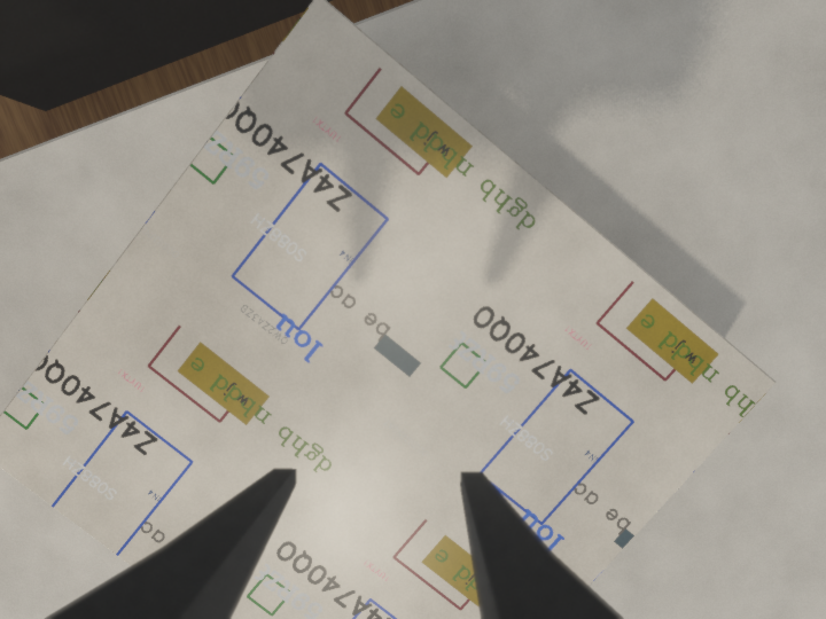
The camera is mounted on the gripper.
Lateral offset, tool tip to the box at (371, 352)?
Left 0.009 m
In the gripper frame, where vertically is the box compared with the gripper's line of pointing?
Up 0.021 m
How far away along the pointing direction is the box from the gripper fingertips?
0.080 m
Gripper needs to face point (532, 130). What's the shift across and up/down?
Right 0.064 m / up 0.120 m
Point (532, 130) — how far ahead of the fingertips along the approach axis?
0.127 m
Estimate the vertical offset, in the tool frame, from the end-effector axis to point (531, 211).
Up 0.077 m
